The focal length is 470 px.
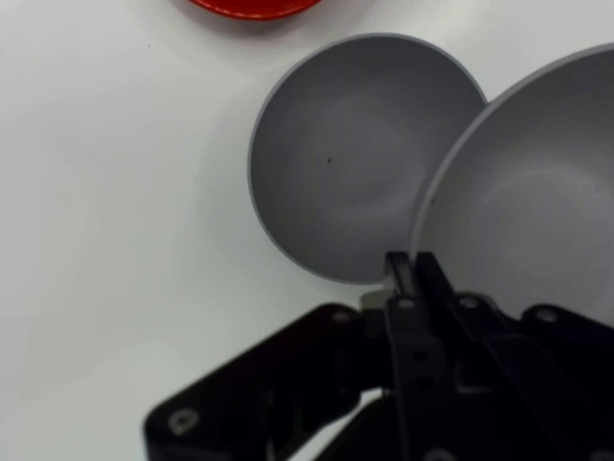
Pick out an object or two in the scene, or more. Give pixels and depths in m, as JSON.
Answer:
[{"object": "held bowl", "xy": [589, 192], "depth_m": 0.224}]

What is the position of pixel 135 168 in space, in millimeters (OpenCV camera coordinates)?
(-139, -50, 387)

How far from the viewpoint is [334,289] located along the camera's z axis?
1.399ft

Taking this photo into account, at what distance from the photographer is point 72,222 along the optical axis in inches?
15.62

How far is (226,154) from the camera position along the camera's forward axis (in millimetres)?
388

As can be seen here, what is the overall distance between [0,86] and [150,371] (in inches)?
10.40

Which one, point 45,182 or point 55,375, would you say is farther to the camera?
point 55,375

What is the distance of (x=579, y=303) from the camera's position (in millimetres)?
239

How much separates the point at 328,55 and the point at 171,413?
0.269 m

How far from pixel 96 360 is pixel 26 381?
6.5 cm

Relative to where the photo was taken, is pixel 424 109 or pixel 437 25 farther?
pixel 437 25

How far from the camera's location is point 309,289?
1.396 ft

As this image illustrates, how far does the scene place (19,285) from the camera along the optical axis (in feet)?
1.345

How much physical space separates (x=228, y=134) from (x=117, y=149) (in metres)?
0.089

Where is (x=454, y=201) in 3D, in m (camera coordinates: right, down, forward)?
(0.069, -0.014, 0.217)

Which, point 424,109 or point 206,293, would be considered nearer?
point 424,109

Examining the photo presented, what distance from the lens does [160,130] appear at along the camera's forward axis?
1.245ft

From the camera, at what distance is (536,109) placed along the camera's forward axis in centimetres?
19.4
